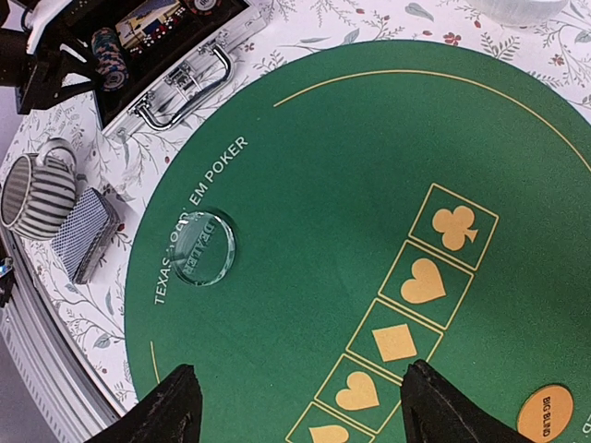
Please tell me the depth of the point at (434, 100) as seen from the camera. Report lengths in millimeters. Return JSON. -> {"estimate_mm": 219}
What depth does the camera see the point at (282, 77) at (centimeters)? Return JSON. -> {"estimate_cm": 26.1}
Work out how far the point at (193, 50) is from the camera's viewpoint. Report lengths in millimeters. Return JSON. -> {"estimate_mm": 260}
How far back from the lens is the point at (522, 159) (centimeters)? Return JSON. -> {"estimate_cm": 19.1}
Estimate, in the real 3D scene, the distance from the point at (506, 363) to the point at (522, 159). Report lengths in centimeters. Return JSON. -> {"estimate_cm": 14.9}
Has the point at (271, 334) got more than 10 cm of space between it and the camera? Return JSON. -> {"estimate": true}
